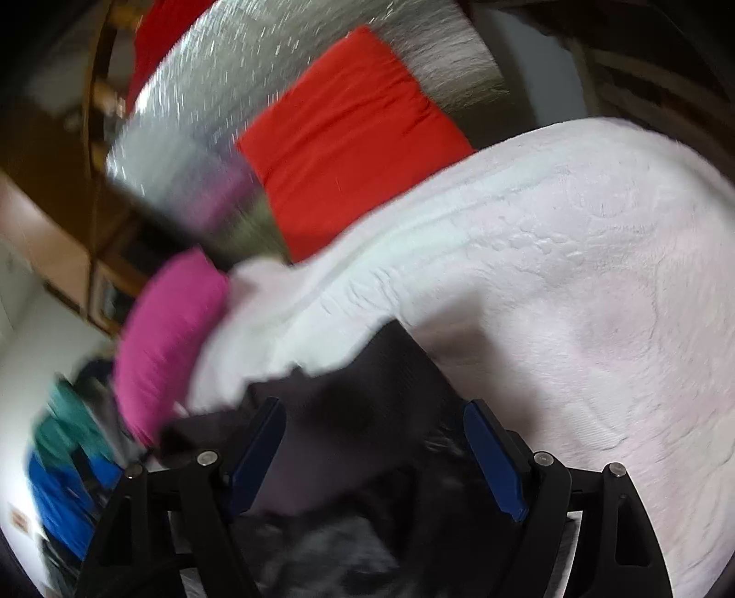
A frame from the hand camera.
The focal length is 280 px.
Let me know the depth of pixel <170, 342>.
=> 13.5 inches
From this vantage point, how far off is pixel <591, 412>?
=> 4.6 inches
For the log: distance between pixel <278, 171> and pixel <170, 342>?
=> 14.2 inches
From the camera's point of view, how much farther is pixel <200, 154> than pixel <585, 370>?
=> 14.6 inches
Tell me the distance from the viewpoint to pixel <590, 287>.
=> 5.9 inches
Pick the nearer of pixel <548, 476> and pixel <278, 171>.
=> Pixel <548, 476>
Estimate the real-world distance between pixel <585, 370> and pixel <591, 412>.
=> 1.0 inches
